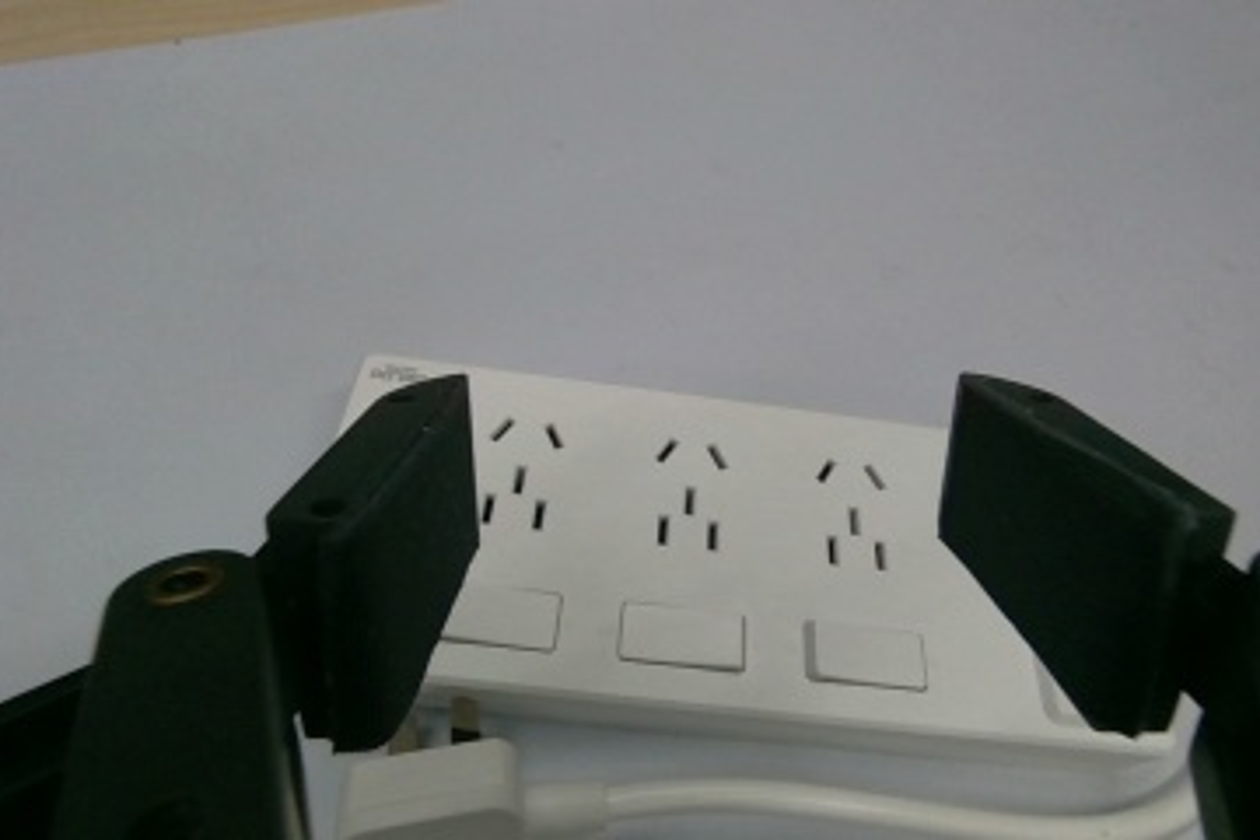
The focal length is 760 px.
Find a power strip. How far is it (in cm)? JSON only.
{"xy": [719, 589], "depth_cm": 18.5}
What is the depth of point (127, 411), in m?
0.217
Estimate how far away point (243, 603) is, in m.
0.068
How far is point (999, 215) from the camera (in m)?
0.312
